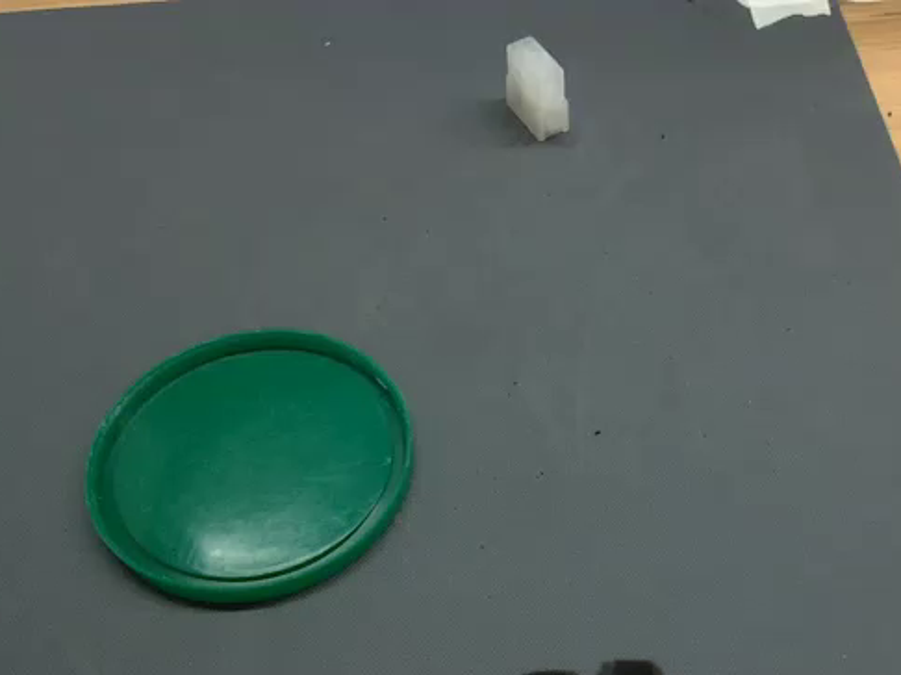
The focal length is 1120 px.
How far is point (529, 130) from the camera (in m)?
0.391
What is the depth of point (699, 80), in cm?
40.3
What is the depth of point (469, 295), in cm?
34.6
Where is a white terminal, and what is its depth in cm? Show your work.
Position in the image: (538, 101)
Opposite edges: (537, 41), (537, 138)
Size in pixels = 138 - 41 = 97 px
Actual size ≈ 3.1 cm
Distance = focal length × actual size / size in pixels = 1120 × 3.1 / 97 = 35.8 cm
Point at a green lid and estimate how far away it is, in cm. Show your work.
Position in the image: (249, 468)
Opposite edges: (94, 519), (407, 415)
Size in pixels = √((407 - 94)² + (519 - 415)²) = 330 px
Actual size ≈ 8.5 cm
Distance = focal length × actual size / size in pixels = 1120 × 8.5 / 330 = 28.8 cm
